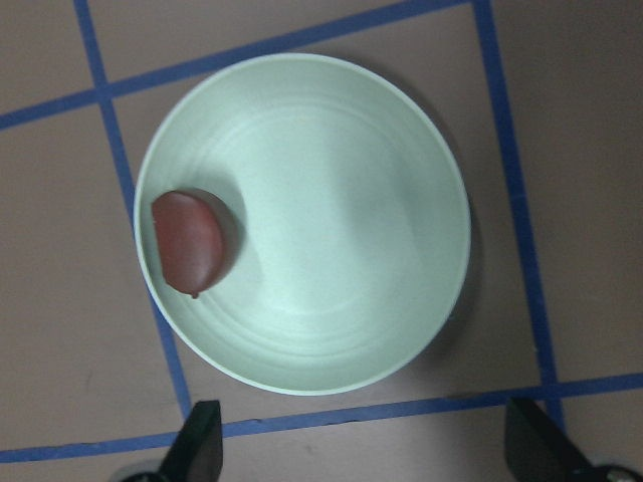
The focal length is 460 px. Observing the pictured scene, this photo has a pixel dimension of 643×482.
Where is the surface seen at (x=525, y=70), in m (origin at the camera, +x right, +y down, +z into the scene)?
(0.115, -0.097, 0.266)

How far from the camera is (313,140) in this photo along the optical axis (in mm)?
286

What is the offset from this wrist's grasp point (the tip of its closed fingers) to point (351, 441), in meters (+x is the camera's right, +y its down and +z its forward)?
(0.005, 0.077, 0.153)

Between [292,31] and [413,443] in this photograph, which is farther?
[413,443]

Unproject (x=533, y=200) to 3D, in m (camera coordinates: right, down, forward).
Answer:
(0.123, -0.024, 0.275)

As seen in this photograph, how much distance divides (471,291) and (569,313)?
5.9 centimetres

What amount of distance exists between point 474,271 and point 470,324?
3.4 cm

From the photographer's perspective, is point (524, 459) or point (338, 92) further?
point (338, 92)

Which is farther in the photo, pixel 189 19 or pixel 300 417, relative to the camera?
pixel 300 417

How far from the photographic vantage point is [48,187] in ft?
1.05

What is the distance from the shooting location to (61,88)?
12.14 inches

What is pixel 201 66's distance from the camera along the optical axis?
293mm

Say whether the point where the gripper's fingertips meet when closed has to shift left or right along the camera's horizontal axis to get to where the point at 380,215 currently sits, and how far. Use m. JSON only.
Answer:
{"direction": "right", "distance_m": 0.022}

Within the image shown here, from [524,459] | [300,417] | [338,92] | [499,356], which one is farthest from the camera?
[300,417]

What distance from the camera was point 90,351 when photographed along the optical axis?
334 millimetres

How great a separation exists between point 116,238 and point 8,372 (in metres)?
0.14

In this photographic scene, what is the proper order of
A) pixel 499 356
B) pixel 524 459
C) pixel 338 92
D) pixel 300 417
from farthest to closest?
1. pixel 300 417
2. pixel 499 356
3. pixel 338 92
4. pixel 524 459

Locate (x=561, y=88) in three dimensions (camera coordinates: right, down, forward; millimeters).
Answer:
(134, -86, 264)

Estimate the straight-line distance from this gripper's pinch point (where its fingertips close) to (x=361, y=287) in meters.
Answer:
0.14

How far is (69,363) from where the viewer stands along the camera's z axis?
0.34 metres

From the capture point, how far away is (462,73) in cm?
27.1

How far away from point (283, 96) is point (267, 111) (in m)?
0.01

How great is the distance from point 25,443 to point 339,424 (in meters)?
0.24

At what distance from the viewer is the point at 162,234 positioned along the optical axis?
0.27 metres

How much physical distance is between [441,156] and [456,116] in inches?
1.36

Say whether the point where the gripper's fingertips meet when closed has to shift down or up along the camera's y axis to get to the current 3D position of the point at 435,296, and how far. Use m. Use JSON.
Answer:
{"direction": "up", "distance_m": 0.026}

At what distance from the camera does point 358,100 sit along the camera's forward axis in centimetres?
26.8
